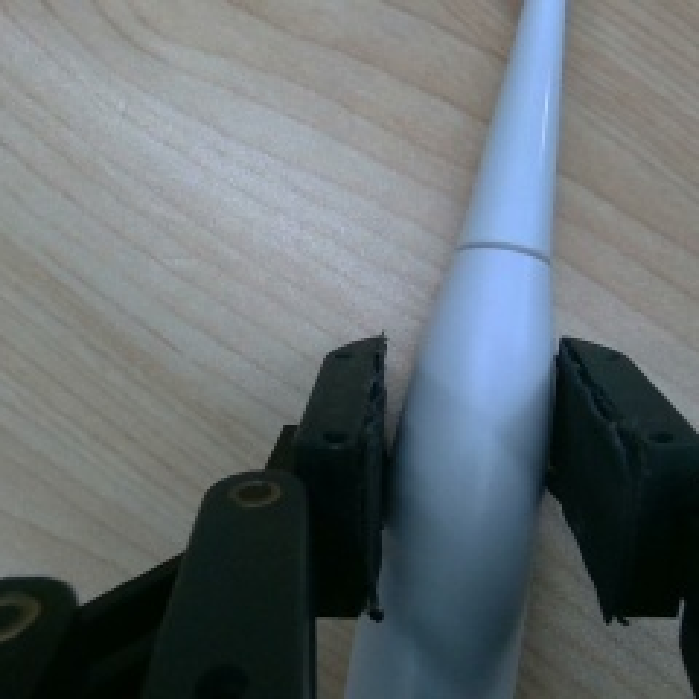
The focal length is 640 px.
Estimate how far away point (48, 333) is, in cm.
11.3
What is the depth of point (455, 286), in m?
0.088
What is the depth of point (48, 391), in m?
0.111
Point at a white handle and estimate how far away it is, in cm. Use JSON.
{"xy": [487, 423], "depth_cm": 8.3}
